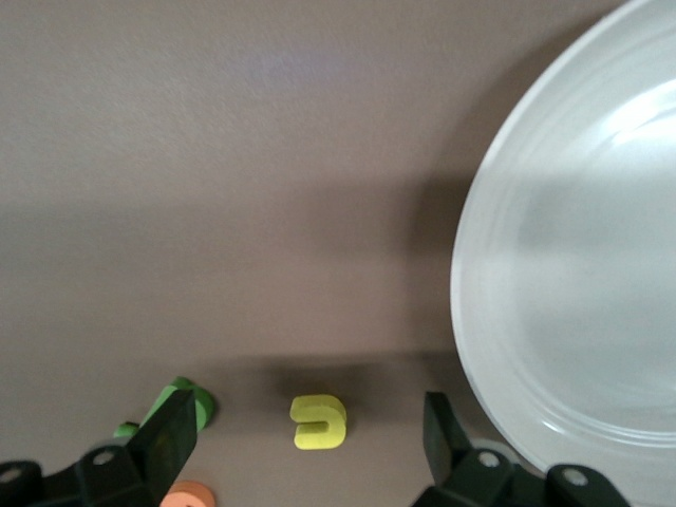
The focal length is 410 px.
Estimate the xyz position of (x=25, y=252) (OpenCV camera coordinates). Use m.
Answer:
(-0.138, -0.001, 0.178)

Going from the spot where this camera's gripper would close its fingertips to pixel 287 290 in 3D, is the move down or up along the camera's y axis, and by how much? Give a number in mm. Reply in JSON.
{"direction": "up", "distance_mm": 45}

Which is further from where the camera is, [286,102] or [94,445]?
[94,445]

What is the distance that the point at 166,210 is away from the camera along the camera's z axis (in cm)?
16.9

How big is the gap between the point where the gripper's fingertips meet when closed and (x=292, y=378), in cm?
2.3

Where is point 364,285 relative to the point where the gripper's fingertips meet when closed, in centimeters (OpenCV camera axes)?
(2.1, -4.7, 0.6)

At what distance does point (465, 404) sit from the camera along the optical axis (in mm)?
180

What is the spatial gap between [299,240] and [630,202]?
0.420 feet

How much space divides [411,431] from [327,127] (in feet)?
0.45

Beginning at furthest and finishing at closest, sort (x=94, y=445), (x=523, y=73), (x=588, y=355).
(x=94, y=445) → (x=588, y=355) → (x=523, y=73)

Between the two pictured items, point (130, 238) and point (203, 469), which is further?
point (203, 469)

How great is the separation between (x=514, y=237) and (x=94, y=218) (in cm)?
17.2

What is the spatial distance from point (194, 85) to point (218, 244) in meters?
0.06

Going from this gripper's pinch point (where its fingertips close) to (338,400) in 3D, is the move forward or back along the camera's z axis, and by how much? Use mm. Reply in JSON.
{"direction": "forward", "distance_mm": 20}

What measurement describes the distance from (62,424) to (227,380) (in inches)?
3.51

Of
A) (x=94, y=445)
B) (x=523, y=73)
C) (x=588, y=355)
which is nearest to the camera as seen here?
(x=523, y=73)

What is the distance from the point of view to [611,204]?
0.15 metres

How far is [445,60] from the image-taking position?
0.485 ft

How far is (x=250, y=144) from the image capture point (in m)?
0.16

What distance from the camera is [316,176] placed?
0.529 ft

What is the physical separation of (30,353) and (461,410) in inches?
7.90

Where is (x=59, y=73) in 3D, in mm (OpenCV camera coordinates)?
(-110, -71, 158)

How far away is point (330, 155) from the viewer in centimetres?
15.9

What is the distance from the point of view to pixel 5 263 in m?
0.18

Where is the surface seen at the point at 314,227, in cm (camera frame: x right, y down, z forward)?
(-1.1, -1.1, 16.6)

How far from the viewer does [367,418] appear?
18.6 cm

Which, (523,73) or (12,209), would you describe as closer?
(523,73)
